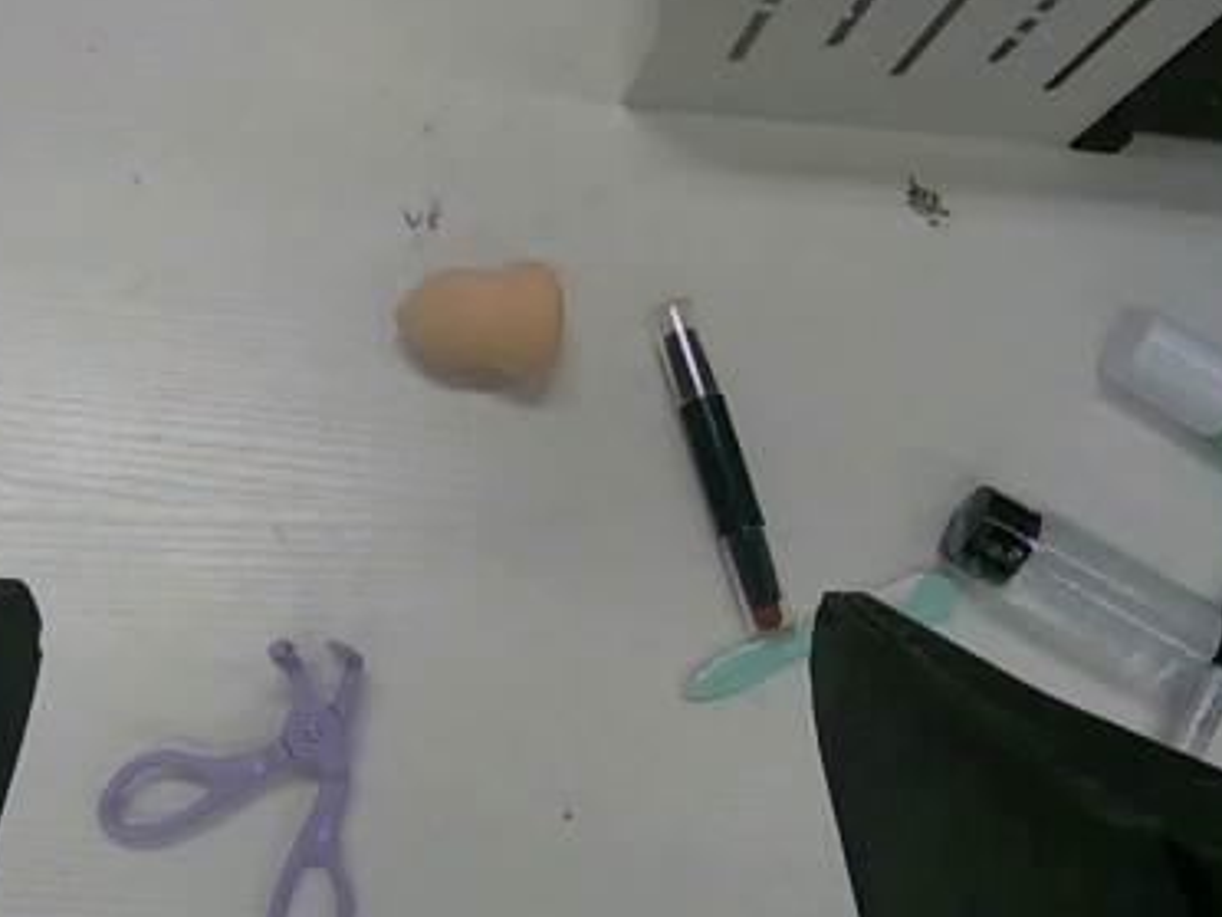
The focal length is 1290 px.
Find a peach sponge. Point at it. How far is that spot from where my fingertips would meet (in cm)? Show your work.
Where the fingertips would meet: at (415, 613), depth ≈ 14.9 cm
Peach sponge: at (484, 323), depth ≈ 42.5 cm
Ahead = object depth - fingertip depth = 42.5 - 14.9 = 27.6 cm
Right of the fingertips ≈ 1.3 cm
Down from the fingertips ≈ -6.4 cm
Straight-line distance = √(ahead² + right² + down²) = √(27.6² + 1.3² + (-6.4)²) = 28.4 cm
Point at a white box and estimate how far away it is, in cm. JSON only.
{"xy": [901, 8], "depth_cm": 43.0}
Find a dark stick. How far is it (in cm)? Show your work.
Pixel: (721, 468)
Edges: (668, 304), (773, 629)
Size in pixels = √((773 - 668)² + (629 - 304)²) = 342 px
Actual size ≈ 12.0 cm
Depth = focal length · actual size / size in pixels = 1290 · 12.0 / 342 = 45.3 cm
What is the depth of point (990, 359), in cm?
48.2
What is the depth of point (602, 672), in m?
0.43
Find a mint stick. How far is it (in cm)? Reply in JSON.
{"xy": [740, 668], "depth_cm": 43.1}
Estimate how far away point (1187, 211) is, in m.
0.51
